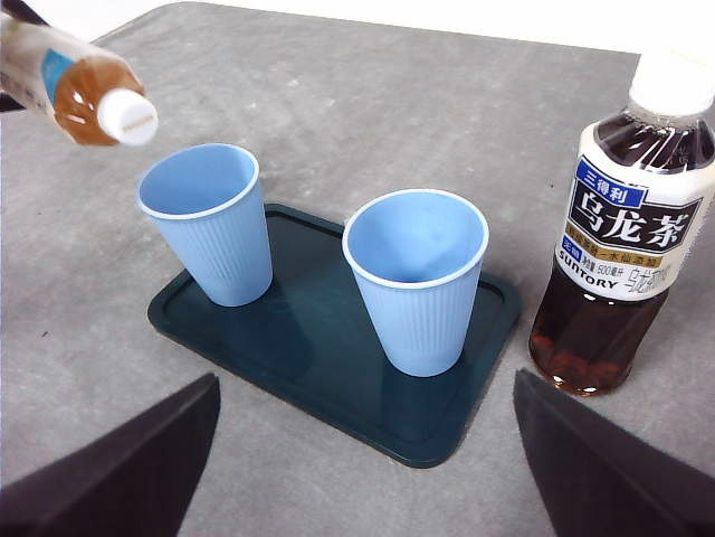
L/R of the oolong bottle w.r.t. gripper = Right
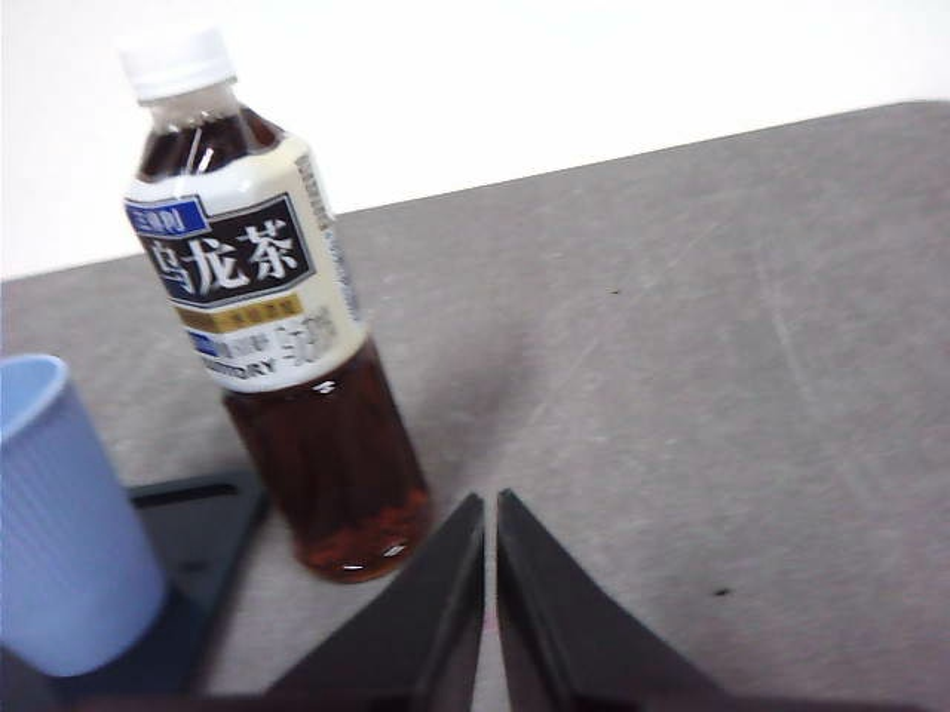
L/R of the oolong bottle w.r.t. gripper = Left
